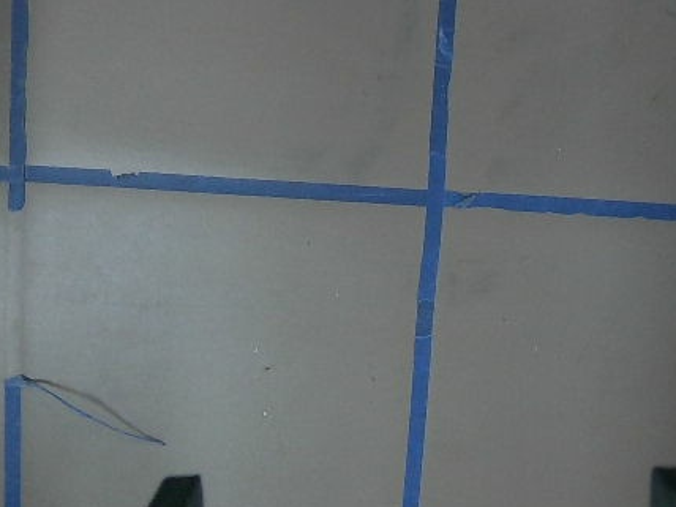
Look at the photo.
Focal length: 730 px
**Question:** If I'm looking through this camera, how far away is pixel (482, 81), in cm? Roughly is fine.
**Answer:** 42 cm

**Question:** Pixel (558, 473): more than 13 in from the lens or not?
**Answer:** Yes

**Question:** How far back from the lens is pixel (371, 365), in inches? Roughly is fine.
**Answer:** 18 in

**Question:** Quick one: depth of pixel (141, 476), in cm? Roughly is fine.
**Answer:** 47 cm

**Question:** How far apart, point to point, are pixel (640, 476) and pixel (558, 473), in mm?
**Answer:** 52 mm

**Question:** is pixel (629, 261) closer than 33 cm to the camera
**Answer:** No

